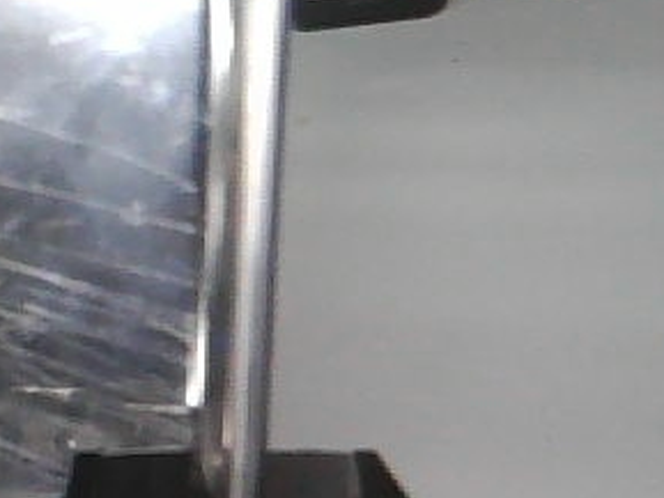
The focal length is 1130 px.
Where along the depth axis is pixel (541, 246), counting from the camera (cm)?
It's about 168.8 centimetres away.
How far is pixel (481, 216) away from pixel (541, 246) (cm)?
The distance is about 10.8 centimetres.
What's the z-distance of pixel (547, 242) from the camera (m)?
Looks like 1.692 metres.
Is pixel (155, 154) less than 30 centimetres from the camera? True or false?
True.
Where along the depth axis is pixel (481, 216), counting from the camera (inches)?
68.9 inches or so.
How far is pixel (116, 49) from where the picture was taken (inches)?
7.2 inches or so.
